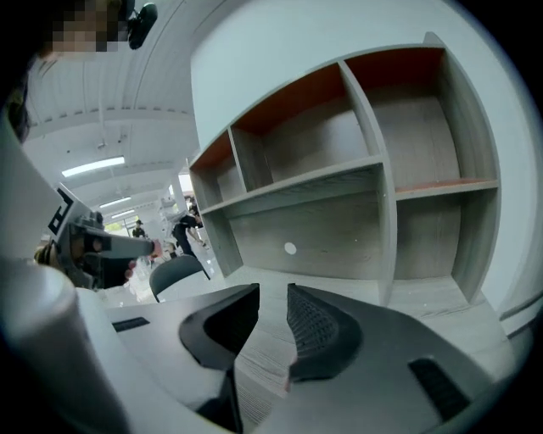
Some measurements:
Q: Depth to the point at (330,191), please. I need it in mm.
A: 319 mm
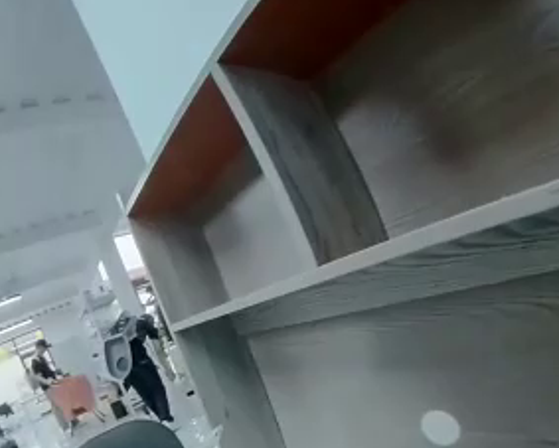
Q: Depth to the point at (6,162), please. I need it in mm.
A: 1897 mm
